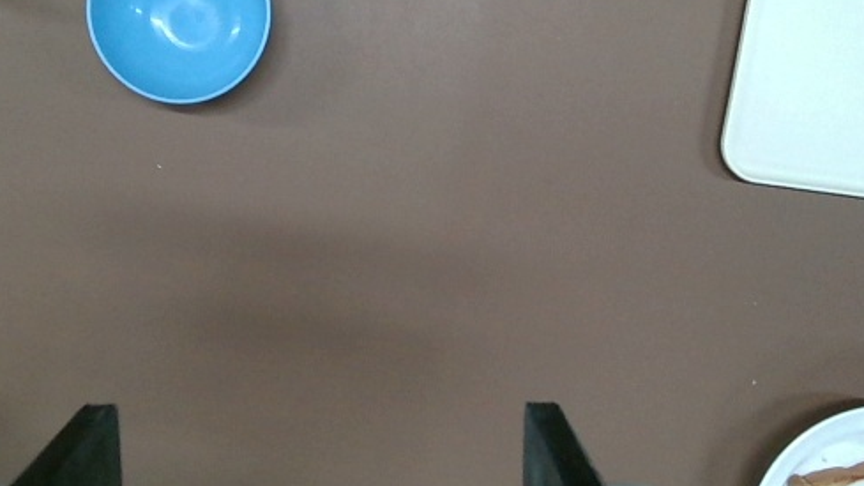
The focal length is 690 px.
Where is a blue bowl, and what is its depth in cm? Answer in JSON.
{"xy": [179, 4], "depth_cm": 53.6}
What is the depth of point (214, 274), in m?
0.574
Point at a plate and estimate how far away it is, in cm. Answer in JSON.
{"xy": [863, 433], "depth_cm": 58.5}
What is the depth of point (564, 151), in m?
0.574
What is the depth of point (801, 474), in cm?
59.1
